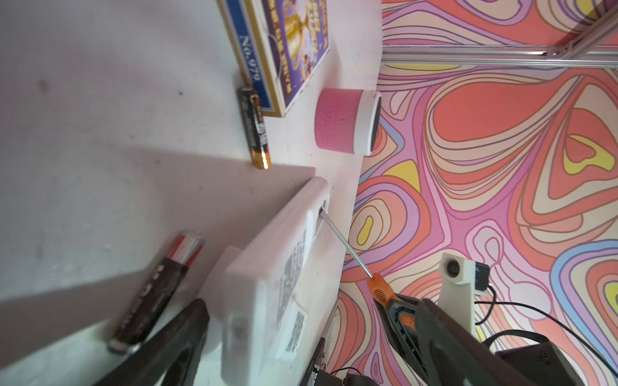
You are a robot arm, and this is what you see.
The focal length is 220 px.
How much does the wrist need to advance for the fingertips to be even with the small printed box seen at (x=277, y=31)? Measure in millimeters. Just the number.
61
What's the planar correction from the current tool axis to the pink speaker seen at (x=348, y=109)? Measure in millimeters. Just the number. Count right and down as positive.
[39, -60]
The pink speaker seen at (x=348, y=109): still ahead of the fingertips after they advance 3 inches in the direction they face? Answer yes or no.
yes
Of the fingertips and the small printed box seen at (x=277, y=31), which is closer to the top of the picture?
the small printed box seen at (x=277, y=31)
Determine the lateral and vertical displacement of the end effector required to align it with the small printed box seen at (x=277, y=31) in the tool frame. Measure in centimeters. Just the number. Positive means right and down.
[-1.4, -10.5]
